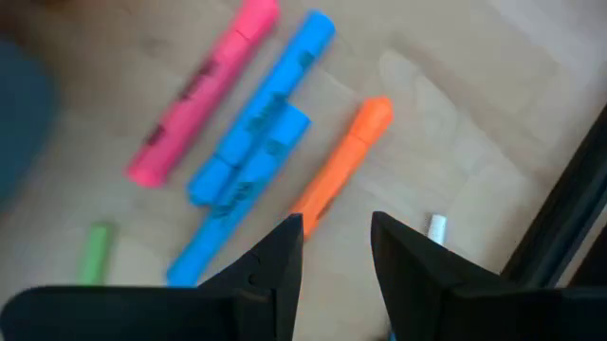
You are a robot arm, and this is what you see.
Prompt: With the camera turned upside down around its lens axis, which side of the pink marker at (202,87) would the orange marker at (343,162) be on, left or right?
Response: left

Prompt: Seen from in front of a backlit sign showing this photo, does the orange marker at (343,162) appear to the right or left of the pink marker at (202,87)?
Response: right

